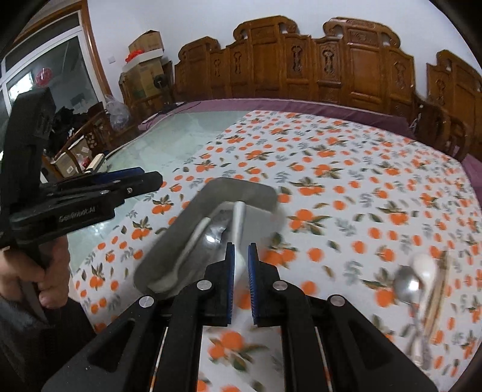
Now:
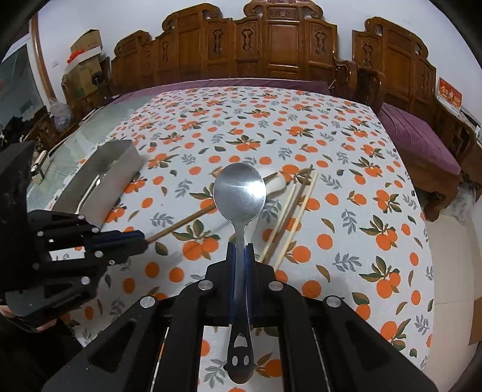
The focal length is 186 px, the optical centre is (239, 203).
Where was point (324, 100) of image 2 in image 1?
[429, 154]
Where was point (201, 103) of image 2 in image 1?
[319, 139]
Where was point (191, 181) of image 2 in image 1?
[360, 263]
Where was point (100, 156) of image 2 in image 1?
[207, 194]
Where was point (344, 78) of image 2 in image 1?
[433, 123]
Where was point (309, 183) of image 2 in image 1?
[446, 268]
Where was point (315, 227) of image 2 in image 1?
[448, 312]
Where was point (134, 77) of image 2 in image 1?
[201, 86]
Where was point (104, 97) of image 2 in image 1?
[167, 103]
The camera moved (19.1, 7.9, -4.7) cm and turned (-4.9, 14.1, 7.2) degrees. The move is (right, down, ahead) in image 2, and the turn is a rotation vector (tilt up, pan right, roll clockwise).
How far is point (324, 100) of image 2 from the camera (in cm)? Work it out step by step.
Same point in image 1: (429, 154)
Lens distortion: too large to triangulate
Depth by eye ≈ 47.9 cm
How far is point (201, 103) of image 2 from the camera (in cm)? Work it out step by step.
Same point in image 1: (319, 139)
Lens distortion: too large to triangulate
Depth by eye ≈ 50.2 cm
